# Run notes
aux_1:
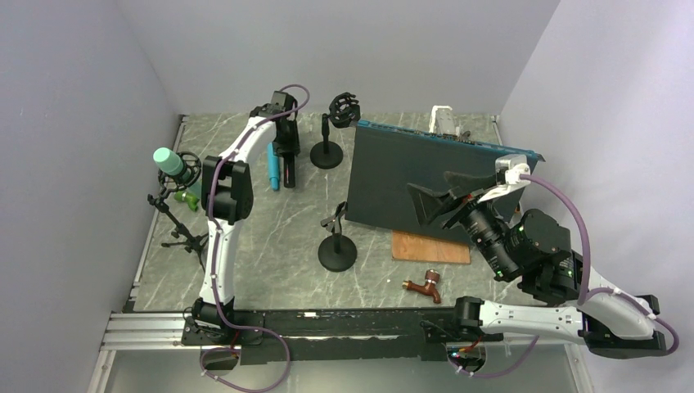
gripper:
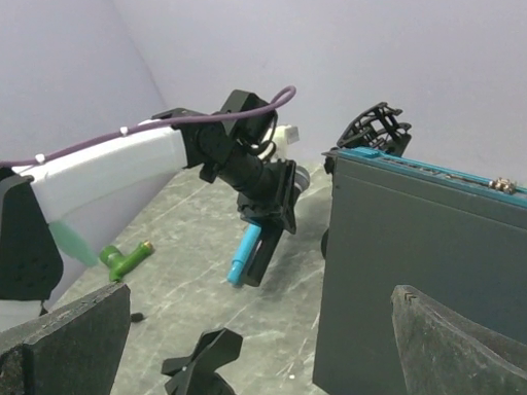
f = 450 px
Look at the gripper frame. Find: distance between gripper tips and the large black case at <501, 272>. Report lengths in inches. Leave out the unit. 11
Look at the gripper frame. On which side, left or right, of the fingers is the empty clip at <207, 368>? left
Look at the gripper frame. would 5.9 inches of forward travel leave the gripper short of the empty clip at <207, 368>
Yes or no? No.
